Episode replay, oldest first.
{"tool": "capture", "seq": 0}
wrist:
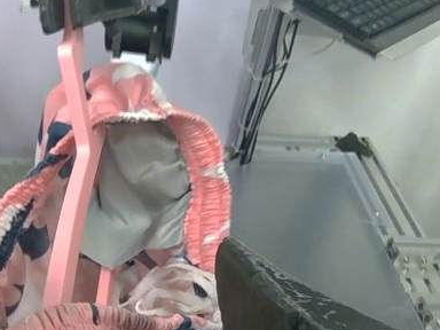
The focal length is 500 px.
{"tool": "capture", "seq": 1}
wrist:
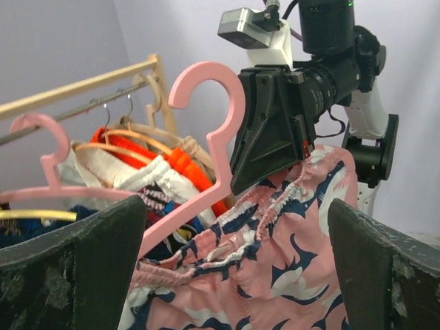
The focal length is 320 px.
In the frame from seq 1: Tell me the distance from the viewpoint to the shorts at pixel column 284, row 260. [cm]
37.1
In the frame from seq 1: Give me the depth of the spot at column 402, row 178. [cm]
87.2
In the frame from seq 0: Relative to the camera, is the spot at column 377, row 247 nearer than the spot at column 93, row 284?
no
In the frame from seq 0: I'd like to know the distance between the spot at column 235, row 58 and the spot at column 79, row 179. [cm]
72.0
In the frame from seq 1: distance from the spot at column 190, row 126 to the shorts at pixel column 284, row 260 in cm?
79.1
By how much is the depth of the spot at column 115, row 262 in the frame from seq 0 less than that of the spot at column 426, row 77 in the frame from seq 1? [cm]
46.8
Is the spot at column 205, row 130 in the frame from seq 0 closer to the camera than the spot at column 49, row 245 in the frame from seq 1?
no
